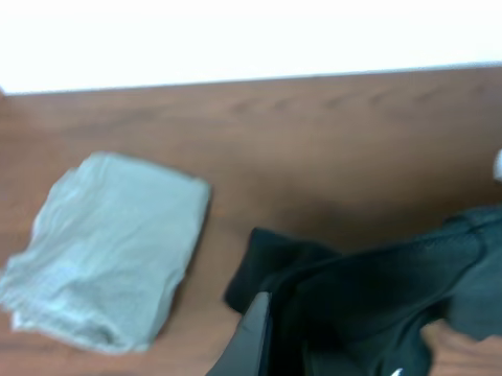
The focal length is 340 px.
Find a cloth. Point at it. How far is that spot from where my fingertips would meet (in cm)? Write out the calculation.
Where the fingertips would meet: pixel (274, 308), depth ~ 9.5 cm
Cloth: pixel (85, 288), depth ~ 43.1 cm
Forward = object depth - fingertip depth = 43.1 - 9.5 = 33.6 cm
Right of the fingertips ~ -24.5 cm
Down from the fingertips ~ 9.5 cm
Total distance = sqrt(forward**2 + right**2 + down**2) = sqrt(33.6**2 + (-24.5)**2 + 9.5**2) = 42.7 cm
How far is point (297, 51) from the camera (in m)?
0.725
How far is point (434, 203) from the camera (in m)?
0.594
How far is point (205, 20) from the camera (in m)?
0.654
